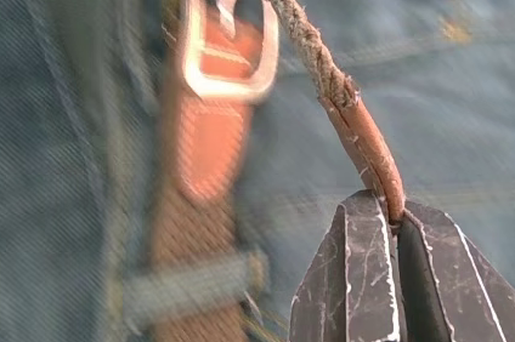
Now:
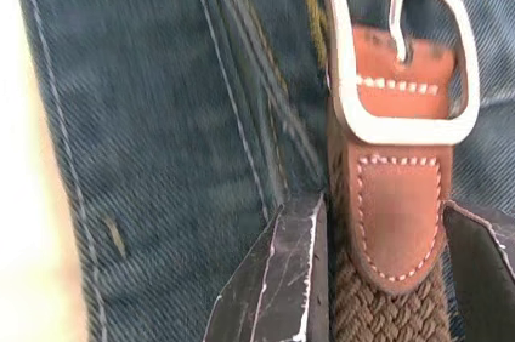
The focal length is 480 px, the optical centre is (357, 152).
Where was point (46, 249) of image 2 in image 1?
out of view
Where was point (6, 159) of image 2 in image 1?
out of view
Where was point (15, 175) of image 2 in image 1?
out of view
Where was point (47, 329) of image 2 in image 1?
out of view
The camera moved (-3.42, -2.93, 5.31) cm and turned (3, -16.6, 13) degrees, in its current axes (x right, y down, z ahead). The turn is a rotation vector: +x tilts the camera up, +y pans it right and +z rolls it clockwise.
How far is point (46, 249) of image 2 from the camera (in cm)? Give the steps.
Match in image 1: out of view, so can't triangulate
Depth ≈ 9.4 cm
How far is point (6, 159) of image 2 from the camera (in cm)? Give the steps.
Match in image 1: out of view, so can't triangulate
Depth ≈ 9.6 cm
